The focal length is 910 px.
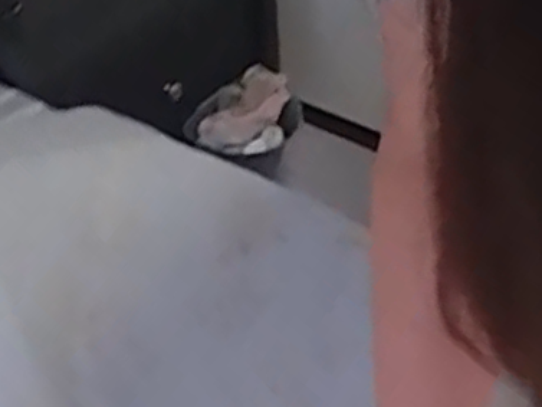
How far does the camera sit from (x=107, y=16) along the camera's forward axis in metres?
1.25

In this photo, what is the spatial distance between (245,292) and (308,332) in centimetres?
6.7

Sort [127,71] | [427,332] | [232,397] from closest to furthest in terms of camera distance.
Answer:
[427,332] < [232,397] < [127,71]

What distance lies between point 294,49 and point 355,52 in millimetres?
97

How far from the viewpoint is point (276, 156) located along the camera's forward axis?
132.6cm

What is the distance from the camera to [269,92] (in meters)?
1.38

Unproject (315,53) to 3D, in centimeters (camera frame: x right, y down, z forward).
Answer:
(7.0, -23.7, 144.5)

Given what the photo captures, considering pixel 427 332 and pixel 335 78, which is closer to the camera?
pixel 427 332

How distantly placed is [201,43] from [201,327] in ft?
2.35

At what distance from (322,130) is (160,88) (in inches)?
10.27

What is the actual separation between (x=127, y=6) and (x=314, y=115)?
321mm

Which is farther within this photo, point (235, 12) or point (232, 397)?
point (235, 12)

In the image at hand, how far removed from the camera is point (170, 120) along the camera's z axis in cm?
127.8

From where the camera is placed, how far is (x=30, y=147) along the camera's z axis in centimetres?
83.8

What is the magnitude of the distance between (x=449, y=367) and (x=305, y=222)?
0.34 m

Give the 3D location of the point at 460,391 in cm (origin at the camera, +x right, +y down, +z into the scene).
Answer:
(8.7, 8.6, 42.5)

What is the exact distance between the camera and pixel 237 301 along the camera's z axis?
67.9 cm

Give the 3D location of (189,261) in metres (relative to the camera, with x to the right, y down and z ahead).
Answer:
(-0.064, 0.045, 0.706)

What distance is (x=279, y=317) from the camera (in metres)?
0.67

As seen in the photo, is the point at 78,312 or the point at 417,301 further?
the point at 78,312

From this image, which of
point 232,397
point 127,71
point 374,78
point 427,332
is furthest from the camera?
point 374,78

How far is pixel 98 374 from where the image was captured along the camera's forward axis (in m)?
0.59

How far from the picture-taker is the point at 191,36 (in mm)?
1274
